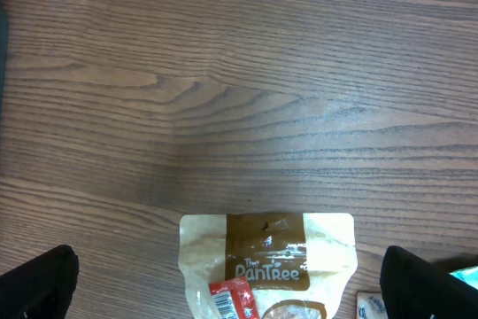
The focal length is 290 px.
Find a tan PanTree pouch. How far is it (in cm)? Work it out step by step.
Location: (284, 249)
Endpoints: (179, 265), (356, 265)
Span in pixels = 356 - 179 = 177 px
True span ≈ 15.5 cm
Distance from the camera = focal length * true span / span in pixels = 290 * 15.5 / 177 = 25.4 cm
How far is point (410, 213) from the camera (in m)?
0.249
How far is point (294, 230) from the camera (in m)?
0.254
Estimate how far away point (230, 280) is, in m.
0.241
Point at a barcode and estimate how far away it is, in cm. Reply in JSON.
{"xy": [221, 298], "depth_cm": 23.8}
